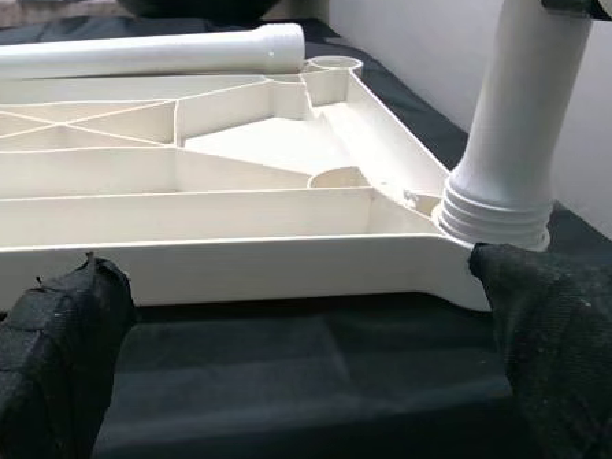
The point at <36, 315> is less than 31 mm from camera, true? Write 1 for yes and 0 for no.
0

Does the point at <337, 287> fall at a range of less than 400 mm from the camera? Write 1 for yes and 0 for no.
1

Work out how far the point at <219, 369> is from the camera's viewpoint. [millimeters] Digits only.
231

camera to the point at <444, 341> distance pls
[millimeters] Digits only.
253

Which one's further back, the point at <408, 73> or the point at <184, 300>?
point at <408, 73>

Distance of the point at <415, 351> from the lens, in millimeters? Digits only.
247

